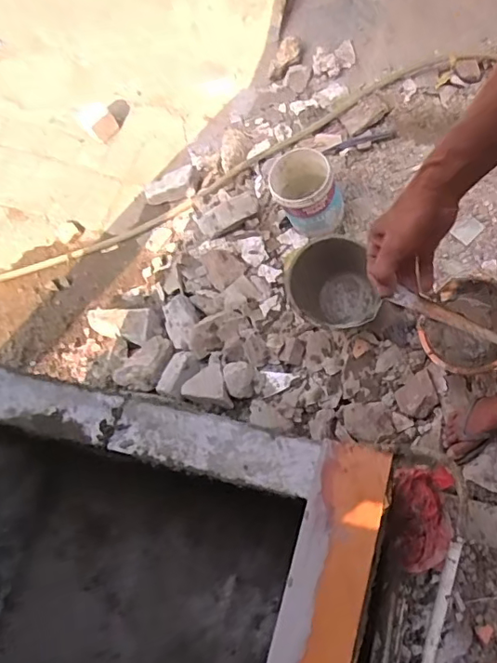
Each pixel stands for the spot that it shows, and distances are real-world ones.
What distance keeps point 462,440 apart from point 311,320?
0.459m

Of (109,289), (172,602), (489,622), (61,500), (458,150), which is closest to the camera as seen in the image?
(458,150)

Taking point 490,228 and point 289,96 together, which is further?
point 289,96

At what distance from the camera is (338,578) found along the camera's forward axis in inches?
26.54

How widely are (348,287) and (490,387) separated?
461 mm

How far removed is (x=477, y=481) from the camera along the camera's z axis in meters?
1.125

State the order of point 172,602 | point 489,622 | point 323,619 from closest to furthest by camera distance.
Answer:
point 323,619 < point 489,622 < point 172,602

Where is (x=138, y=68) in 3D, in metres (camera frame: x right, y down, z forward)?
(-0.319, -0.877, 1.868)

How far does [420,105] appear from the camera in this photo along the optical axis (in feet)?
5.058

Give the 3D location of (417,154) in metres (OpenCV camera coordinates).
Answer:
(0.515, -0.526, 1.466)

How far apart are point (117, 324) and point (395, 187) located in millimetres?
867

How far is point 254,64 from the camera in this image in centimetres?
190.2

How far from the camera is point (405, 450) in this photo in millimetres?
1213

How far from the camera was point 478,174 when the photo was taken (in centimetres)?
49.3

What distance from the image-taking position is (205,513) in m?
1.126

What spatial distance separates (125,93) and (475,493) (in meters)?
1.639

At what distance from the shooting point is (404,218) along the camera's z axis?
51.7 cm

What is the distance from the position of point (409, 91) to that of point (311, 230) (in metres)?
0.584

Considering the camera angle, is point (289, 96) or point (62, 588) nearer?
point (62, 588)

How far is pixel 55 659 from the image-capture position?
3.631 feet

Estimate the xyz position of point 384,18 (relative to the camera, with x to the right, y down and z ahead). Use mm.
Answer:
(481, -1073, 1704)

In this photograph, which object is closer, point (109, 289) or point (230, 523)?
point (230, 523)

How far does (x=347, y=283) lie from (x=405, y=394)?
0.345 m
